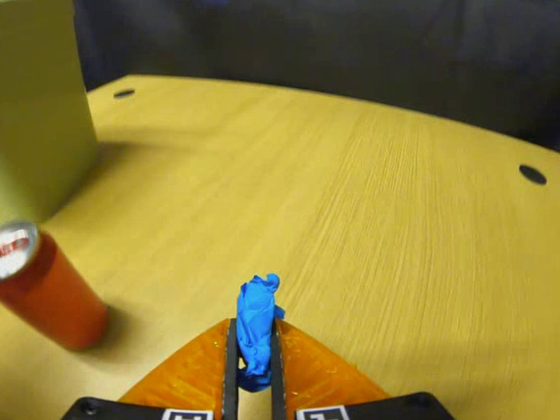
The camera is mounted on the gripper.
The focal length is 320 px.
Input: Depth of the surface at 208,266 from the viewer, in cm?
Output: 27cm
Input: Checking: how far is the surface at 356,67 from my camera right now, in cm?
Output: 60cm
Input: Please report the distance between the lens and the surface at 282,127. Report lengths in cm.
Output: 50cm
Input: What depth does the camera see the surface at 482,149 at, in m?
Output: 0.48m
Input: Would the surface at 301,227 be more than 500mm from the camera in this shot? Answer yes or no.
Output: No
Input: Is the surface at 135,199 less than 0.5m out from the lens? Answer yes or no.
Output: Yes
